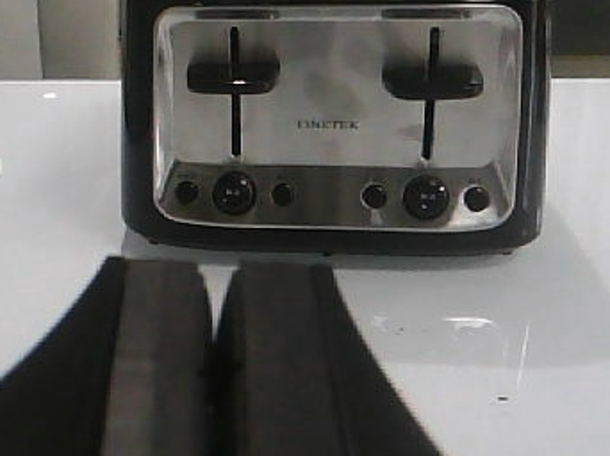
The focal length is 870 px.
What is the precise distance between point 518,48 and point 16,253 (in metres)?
0.332

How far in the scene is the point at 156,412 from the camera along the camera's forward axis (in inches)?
3.41

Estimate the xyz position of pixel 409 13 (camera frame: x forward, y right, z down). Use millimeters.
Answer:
(491, 59, -121)

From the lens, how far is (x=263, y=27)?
49.4cm

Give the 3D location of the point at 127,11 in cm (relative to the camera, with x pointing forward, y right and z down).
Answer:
(50.7, -10.6, -12.9)

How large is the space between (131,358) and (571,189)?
61.5 centimetres

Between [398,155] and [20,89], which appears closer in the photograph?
[398,155]

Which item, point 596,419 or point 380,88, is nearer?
point 596,419

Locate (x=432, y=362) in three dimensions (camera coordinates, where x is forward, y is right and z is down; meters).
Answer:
(0.464, 0.064, 0.067)

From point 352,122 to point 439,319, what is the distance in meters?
0.122

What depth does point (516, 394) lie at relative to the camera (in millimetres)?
444

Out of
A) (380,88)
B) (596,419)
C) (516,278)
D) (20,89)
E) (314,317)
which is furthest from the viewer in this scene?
(20,89)

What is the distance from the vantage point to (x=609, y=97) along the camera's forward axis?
34.40 inches

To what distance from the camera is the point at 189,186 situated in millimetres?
535

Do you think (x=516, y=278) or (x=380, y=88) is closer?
(x=380, y=88)

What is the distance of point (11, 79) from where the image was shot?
1548 mm

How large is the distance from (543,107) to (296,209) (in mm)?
155

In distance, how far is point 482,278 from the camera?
545 mm

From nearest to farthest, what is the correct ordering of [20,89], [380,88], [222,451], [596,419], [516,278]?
1. [222,451]
2. [596,419]
3. [380,88]
4. [516,278]
5. [20,89]

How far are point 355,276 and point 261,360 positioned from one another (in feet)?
1.473

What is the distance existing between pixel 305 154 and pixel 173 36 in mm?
107

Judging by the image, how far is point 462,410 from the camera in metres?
0.430

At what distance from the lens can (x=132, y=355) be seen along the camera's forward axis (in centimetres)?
9.5
